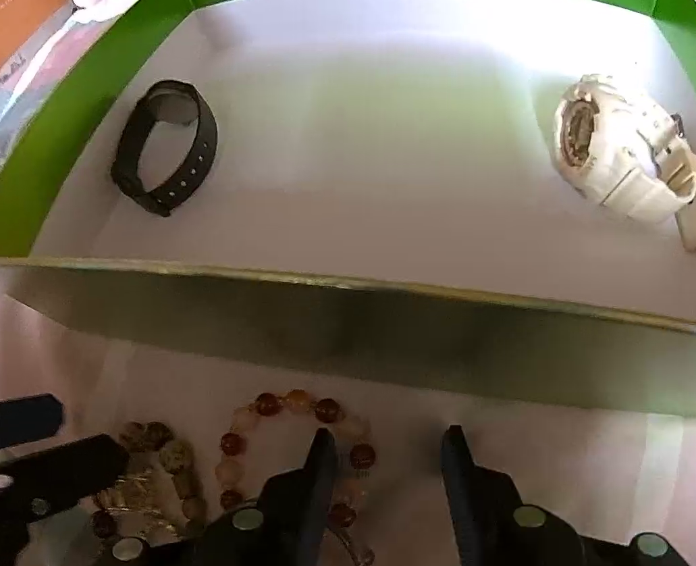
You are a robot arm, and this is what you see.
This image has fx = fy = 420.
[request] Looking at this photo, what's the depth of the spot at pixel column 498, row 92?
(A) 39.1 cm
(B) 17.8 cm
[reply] (B)
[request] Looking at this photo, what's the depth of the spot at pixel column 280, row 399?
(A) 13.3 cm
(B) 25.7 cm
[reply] (A)
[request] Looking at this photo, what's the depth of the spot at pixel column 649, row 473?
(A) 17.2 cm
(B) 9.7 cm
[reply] (B)
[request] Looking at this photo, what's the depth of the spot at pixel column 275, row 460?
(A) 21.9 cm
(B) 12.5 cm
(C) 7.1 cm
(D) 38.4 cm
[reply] (B)
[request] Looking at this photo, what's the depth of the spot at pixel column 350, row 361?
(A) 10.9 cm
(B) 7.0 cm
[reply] (A)
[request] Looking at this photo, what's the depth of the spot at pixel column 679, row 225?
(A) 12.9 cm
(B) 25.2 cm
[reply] (A)
